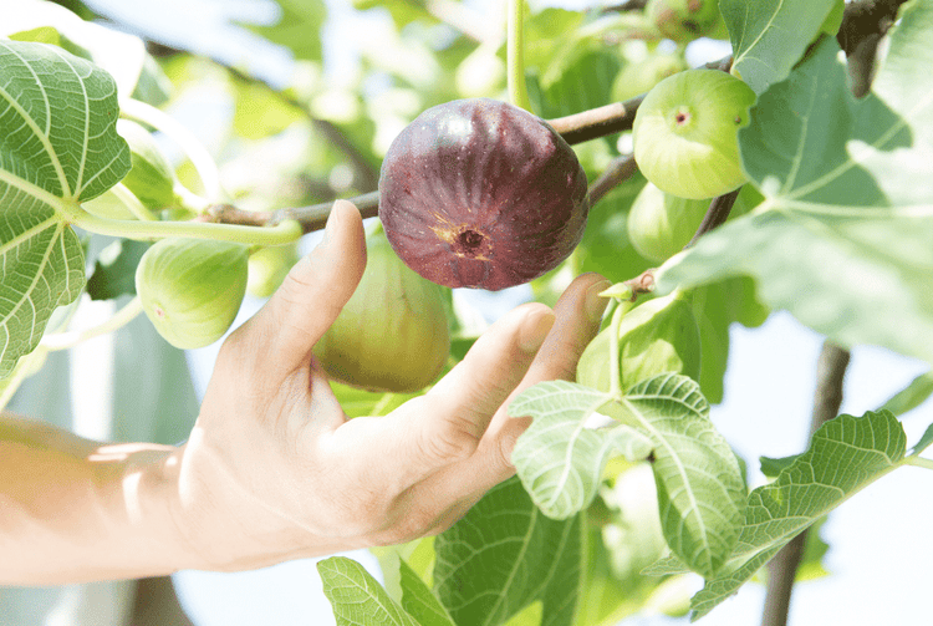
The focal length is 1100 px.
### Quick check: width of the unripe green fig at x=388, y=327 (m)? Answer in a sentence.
The unripe green fig at x=388, y=327 is approximately 0.047 m in width.

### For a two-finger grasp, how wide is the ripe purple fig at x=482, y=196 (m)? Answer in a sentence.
The width across the ripe purple fig at x=482, y=196 works out to 0.061 m.

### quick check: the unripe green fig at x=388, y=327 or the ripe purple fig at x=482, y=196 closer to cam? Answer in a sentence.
Of the unripe green fig at x=388, y=327 and the ripe purple fig at x=482, y=196, nearest the camera position is the ripe purple fig.

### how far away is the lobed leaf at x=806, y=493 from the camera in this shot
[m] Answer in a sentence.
The z-distance from the camera to the lobed leaf at x=806, y=493 is 0.333 m.

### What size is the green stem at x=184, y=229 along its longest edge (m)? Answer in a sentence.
Judging from the image, the green stem at x=184, y=229 is about 0.073 m long.

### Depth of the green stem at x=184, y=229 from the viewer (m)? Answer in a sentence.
The distance between the lens and the green stem at x=184, y=229 is 0.336 m.

